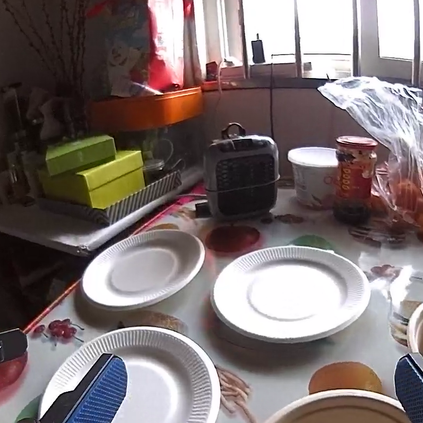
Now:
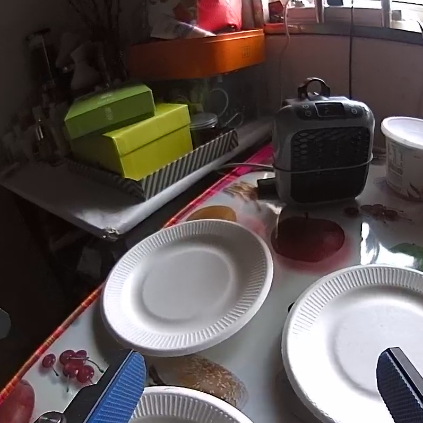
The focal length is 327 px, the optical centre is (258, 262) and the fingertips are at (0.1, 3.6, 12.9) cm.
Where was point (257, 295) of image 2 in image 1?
[193, 269]
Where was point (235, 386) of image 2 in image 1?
[180, 325]
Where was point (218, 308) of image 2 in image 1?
[166, 281]
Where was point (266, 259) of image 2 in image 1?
[200, 248]
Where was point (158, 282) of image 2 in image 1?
[122, 272]
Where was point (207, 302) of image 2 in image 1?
[158, 279]
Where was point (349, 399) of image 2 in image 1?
[261, 322]
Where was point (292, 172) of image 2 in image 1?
[218, 192]
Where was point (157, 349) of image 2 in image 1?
[123, 306]
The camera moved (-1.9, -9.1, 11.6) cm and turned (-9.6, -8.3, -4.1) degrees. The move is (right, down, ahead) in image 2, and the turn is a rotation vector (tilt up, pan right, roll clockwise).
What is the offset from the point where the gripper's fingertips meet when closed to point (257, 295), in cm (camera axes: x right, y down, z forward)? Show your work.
In image 1: (193, 269)
Lens distortion: small
With the camera's turn undone = (193, 269) rotated by (9.6, 8.3, 4.1) degrees = (242, 211)
Disparity in y = 211 − 295 = -84 px
Pixels from centre = 211 − 262 = -51 px
Depth = (focal length × move down − pixels from centre × move ahead) ÷ disparity = (327 × (-9.1) − (-51) × 11.6) ÷ (-84) = (-2975.7 − (-591.6)) ÷ (-84) = -2384.1 ÷ (-84) = 28.4 cm
Right of the camera = (x − centre x) × depth ÷ focal length = (257 − 258) × 28.4 ÷ 327 = -0.1 cm
Down from the camera = (y − centre y) × depth ÷ focal length = (295 − 262) × 28.4 ÷ 327 = 2.9 cm
Offset = (right, down, depth) − fingertips = (-0.1, 2.9, 28.4) − (0.1, 3.6, 12.9) = (-0.2, -0.7, 15.5) cm
Between the fingers? no
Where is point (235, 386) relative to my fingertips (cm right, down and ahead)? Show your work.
In image 1: (180, 325)
Lens distortion: small
With the camera's turn undone = (180, 325) rotated by (9.6, 8.3, 4.1) degrees = (227, 265)
Disparity in y = 265 − 386 = -121 px
Pixels from centre = 265 − 262 = 3 px
Depth = (focal length × move down − pixels from centre × move ahead) ÷ disparity = (327 × (-9.1) − 3 × 11.6) ÷ (-121) = (-2975.7 − 34.8) ÷ (-121) = -3010.5 ÷ (-121) = 24.9 cm
Right of the camera ≈ -1.8 cm
Down from the camera ≈ 10.0 cm
Offset = (right, down, depth) − fingertips = (-1.8, 10.0, 24.9) − (0.1, 3.6, 12.9) = (-1.9, 6.4, 12.0) cm
Between the fingers? no
